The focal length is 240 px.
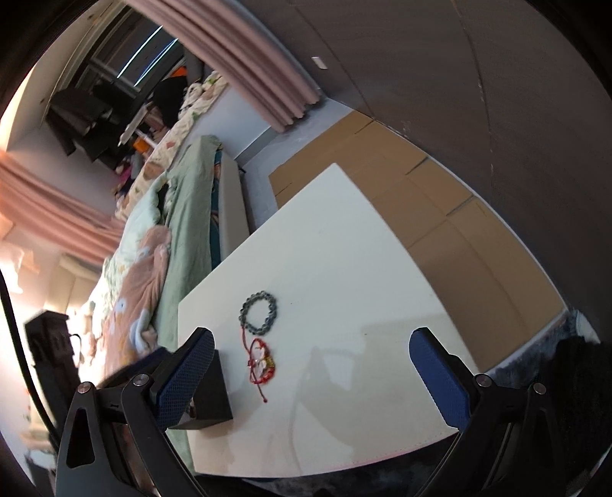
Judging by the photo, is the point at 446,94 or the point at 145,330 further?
the point at 145,330

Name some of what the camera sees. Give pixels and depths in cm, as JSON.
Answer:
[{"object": "box", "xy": [212, 386], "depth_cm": 27.8}]

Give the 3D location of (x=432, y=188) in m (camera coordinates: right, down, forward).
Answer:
(0.421, -0.256, 0.701)

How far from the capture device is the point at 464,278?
0.540 metres

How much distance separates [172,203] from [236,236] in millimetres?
342

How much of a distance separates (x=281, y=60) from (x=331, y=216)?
57.15 inches

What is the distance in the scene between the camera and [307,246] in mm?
304

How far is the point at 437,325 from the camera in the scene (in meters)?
0.172

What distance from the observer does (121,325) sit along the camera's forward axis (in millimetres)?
522

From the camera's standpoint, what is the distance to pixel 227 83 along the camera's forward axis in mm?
1178

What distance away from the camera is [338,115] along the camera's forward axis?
4.065ft

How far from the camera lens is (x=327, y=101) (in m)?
1.408

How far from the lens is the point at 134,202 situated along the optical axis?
1.546 metres

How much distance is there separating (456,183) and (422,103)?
0.952 feet

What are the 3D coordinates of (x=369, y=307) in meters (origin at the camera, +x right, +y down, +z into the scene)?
(0.058, 0.043, 0.221)

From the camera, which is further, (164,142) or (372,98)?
(164,142)

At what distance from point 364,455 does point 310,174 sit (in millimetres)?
1159

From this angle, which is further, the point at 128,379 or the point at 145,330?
the point at 145,330
